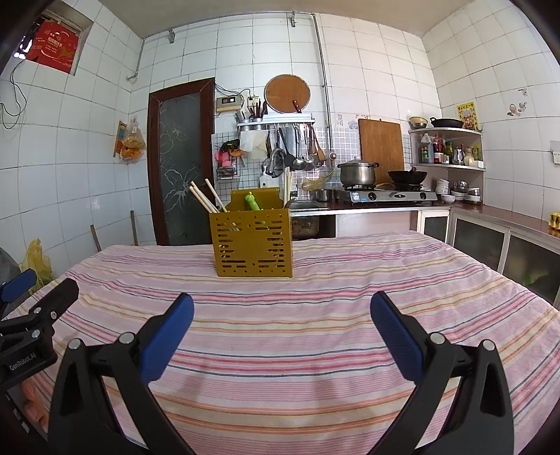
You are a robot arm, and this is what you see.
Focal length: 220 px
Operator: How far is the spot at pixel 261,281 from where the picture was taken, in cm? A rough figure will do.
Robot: Approximately 38 centimeters
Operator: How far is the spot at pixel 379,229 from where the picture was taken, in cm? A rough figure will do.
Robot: Approximately 124 centimeters
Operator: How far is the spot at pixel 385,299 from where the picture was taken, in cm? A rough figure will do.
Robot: Approximately 9 centimeters
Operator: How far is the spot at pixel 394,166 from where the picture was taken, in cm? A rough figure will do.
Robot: Approximately 165 centimeters
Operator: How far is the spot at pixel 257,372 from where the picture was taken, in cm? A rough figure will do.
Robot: Approximately 18 centimeters
